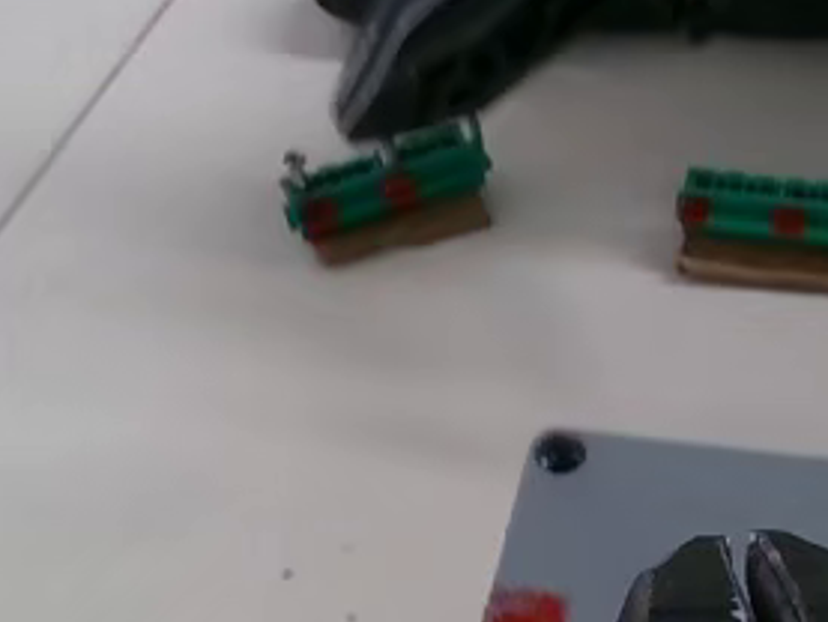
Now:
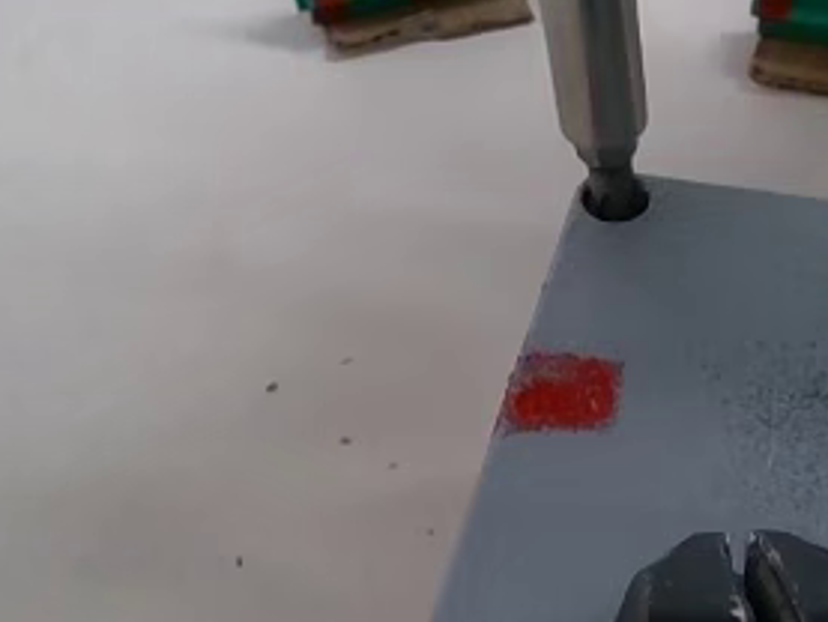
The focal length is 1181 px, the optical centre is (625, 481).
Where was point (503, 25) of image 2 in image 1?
[469, 230]
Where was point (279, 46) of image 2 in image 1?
[277, 265]
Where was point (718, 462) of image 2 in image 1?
out of view
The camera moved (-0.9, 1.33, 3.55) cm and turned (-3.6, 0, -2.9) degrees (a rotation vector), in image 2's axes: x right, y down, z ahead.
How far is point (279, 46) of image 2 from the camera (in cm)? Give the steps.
Same point in image 1: (277, 265)
Lens distortion: small
With the camera's turn undone = (277, 265) rotated by (3.6, 0, 2.9) degrees = (286, 170)
Disparity in y = 170 - 46 = 124 px
Pixels from centre = 170 - 481 = -311 px
Depth = (focal length × move down - pixels from centre × move ahead) / disparity = (1181 × 1.33 - (-311) × 3.55) / 124 = (1570.73 - (-1104.05)) / 124 = 2674.78 / 124 = 21.6 cm
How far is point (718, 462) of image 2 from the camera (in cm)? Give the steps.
Same point in image 1: out of view, so can't triangulate
Depth ≈ 11.0 cm
